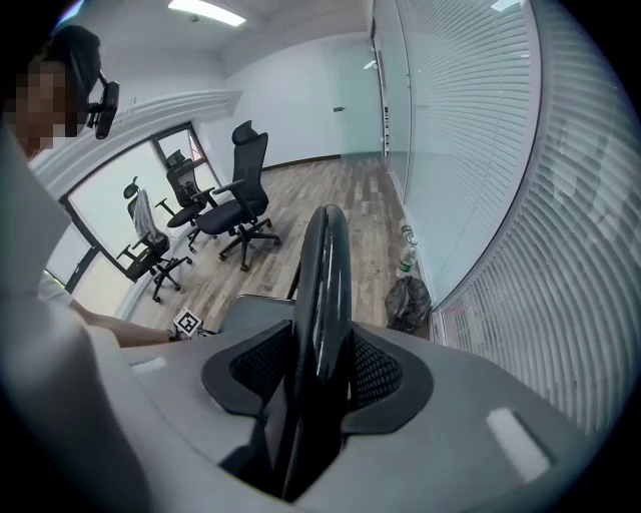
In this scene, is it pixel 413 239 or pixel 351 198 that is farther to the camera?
pixel 351 198

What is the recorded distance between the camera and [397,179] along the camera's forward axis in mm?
1655

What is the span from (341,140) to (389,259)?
2.68m

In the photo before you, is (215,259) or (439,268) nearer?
(439,268)

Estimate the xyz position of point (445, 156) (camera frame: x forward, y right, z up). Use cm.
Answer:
(51.2, 56.9, 44.0)

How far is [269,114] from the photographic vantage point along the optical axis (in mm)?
2270

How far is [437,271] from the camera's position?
705mm

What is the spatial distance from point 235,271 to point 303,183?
1671mm

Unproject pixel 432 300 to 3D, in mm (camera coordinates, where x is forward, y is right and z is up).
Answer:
(718, 619, -273)

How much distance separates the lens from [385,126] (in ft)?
7.13

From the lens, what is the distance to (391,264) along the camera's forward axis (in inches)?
40.68

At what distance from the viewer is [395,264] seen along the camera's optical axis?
1.03m

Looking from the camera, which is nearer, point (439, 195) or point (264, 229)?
point (439, 195)

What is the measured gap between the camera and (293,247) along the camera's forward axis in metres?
1.31

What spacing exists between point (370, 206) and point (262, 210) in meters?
1.07

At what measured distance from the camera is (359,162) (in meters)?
2.53

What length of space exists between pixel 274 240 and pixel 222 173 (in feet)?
8.32

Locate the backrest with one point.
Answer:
[324,290]
